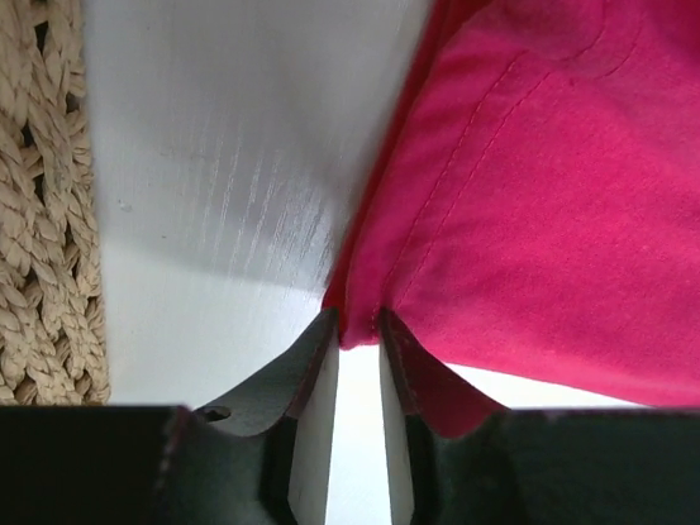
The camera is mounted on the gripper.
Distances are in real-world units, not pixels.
<question>How far would I have to move to get from the point at [624, 179] to the point at [656, 347] in a straight line? No need to be exact.</question>
<answer>0.06 meters.</answer>
<question>In terms of depth, which comes first from the camera: the point at [351, 402] or the point at [180, 66]?</question>
<answer>The point at [180, 66].</answer>
<question>Depth check: which is nearer the camera, the point at [427, 128] or the point at [656, 347]?</question>
<answer>The point at [427, 128].</answer>
